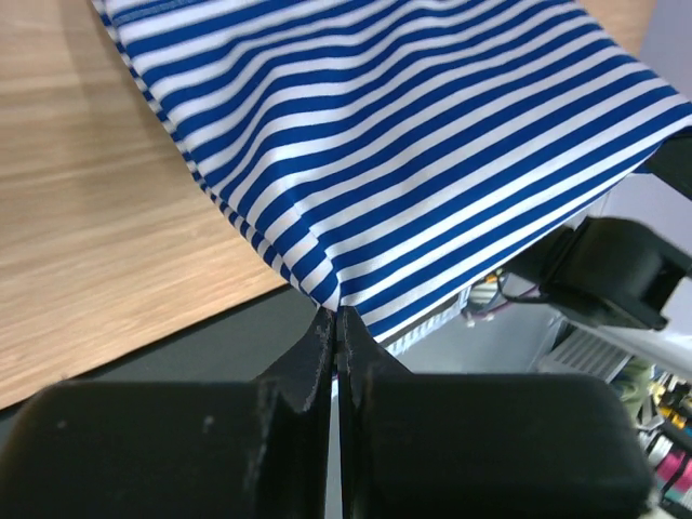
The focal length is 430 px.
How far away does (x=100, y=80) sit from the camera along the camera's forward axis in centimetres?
16.1

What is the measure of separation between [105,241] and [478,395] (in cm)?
19.4

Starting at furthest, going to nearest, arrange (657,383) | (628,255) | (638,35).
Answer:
(657,383) > (638,35) > (628,255)

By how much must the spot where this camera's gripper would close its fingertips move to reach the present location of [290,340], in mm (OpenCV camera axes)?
(-36, 35, 143)

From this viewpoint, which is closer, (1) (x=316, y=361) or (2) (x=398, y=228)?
(1) (x=316, y=361)

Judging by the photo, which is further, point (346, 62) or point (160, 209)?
point (160, 209)

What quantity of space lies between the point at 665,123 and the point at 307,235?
139 millimetres

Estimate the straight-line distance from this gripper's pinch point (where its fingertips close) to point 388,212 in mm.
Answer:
40

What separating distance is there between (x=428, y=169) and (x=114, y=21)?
0.394 feet

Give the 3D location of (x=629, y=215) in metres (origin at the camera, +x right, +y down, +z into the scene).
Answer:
(0.411, -0.067, 0.611)

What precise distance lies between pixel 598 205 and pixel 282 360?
0.656 m

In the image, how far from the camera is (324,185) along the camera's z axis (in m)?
0.150

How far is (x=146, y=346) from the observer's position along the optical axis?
22.3 cm

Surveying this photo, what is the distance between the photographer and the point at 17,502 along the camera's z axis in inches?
1.13

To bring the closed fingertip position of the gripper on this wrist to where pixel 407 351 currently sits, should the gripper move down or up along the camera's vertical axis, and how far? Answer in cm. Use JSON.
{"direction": "down", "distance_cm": 6.8}

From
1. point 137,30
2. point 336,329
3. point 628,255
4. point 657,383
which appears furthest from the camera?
point 657,383

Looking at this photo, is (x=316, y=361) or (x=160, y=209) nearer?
(x=316, y=361)

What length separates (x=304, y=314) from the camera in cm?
29.1

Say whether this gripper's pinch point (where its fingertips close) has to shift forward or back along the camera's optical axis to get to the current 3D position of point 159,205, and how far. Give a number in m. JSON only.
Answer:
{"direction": "forward", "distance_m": 0.047}

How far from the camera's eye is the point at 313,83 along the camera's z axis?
0.156 m

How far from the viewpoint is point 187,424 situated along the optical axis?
32 mm

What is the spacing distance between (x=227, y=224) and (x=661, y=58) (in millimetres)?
572

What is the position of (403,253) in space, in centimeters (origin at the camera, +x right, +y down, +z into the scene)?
(2.0, -0.3, 14.9)

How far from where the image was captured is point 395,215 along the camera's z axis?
149mm

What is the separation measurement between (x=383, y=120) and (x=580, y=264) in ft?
0.822

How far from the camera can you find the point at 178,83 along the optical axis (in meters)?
0.150

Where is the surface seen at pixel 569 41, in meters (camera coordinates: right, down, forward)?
(0.090, -0.090, 0.171)
